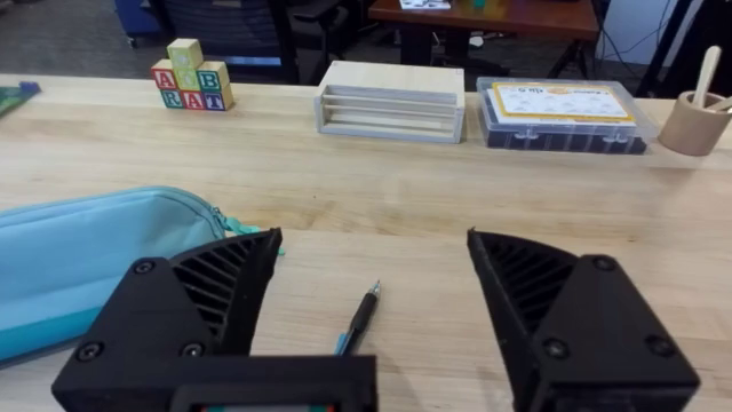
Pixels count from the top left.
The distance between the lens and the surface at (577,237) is 40.1 centimeters.
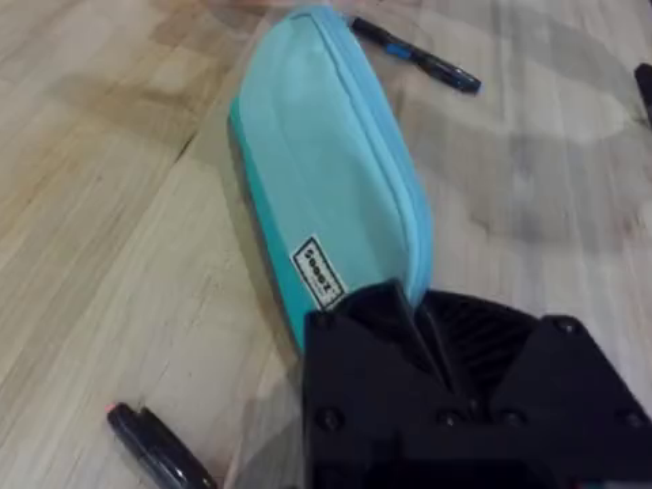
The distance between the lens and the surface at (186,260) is 27.0 centimeters.
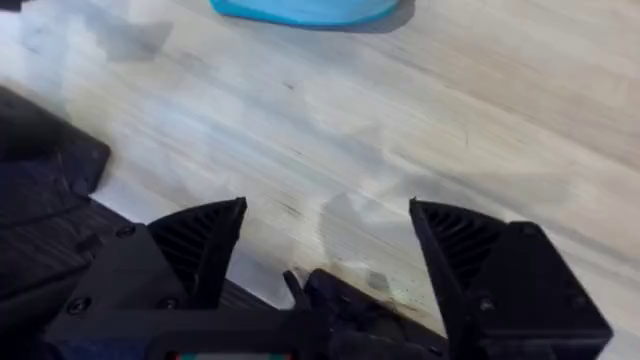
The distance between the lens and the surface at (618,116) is 35.7 centimeters.
